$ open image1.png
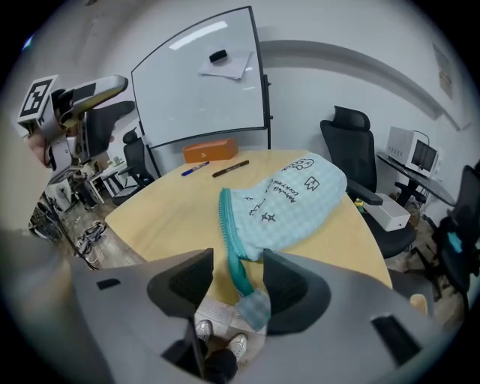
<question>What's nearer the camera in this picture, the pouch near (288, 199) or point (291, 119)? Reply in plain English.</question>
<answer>Of the pouch near (288, 199) and point (291, 119), the camera is closer to the pouch near (288, 199).</answer>
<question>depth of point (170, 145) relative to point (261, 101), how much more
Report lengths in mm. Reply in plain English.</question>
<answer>In this image, point (170, 145) is behind point (261, 101) by roughly 632 mm.</answer>
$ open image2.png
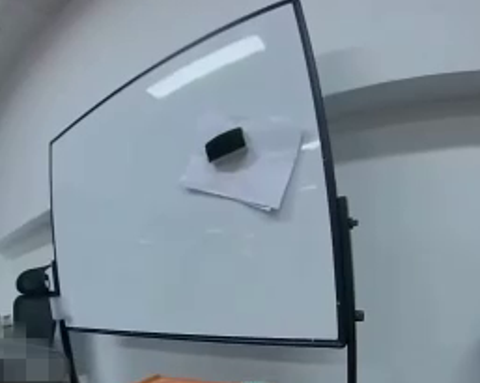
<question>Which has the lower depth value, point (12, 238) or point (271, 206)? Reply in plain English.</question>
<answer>Looking at point (12, 238) and point (271, 206), the camera sits closer to point (271, 206).</answer>
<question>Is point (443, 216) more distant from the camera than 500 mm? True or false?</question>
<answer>true</answer>
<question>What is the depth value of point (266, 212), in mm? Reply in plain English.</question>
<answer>Measured from the camera, point (266, 212) is 666 mm away.</answer>
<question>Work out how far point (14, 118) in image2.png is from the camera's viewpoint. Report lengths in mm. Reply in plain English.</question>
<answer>Measured from the camera, point (14, 118) in image2.png is 1984 mm away.</answer>
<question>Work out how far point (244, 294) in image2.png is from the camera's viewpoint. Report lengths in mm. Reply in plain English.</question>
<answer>The distance from the camera to point (244, 294) in image2.png is 654 mm.</answer>
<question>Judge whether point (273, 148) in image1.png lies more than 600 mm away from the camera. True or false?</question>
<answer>true</answer>
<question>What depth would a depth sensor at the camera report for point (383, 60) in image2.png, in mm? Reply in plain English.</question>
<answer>The estimated depth of point (383, 60) in image2.png from the camera is 747 mm.</answer>
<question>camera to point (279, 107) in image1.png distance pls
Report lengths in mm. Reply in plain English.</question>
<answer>The depth of point (279, 107) in image1.png is 736 mm.</answer>
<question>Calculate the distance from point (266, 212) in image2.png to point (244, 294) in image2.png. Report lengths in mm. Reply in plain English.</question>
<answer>Point (266, 212) in image2.png and point (244, 294) in image2.png sit about 208 mm from each other.</answer>
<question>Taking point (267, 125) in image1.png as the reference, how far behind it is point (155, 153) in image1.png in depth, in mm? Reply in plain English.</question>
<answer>The difference in camera distance, point (155, 153) in image1.png minus point (267, 125) in image1.png, is 704 mm.</answer>
